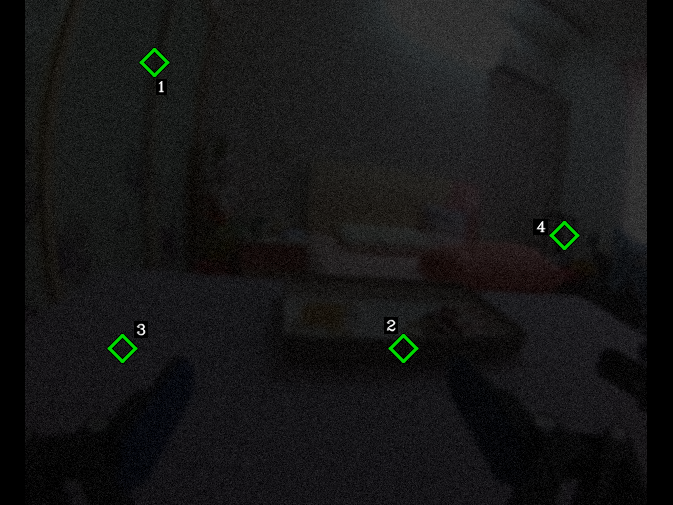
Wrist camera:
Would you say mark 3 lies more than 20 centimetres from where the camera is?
Yes.
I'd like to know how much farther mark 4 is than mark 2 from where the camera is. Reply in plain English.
Taking mark 2 as the reference, mark 4 is farther away by 204 centimetres.
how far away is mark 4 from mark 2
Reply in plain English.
The distance of mark 2 from mark 4 is about 296 centimetres.
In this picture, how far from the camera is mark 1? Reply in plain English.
Seen from the camera, mark 1 lies at a depth of 116 centimetres.
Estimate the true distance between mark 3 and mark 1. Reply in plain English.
Mark 1 lies at a distance from mark 3 of about 156 centimetres.
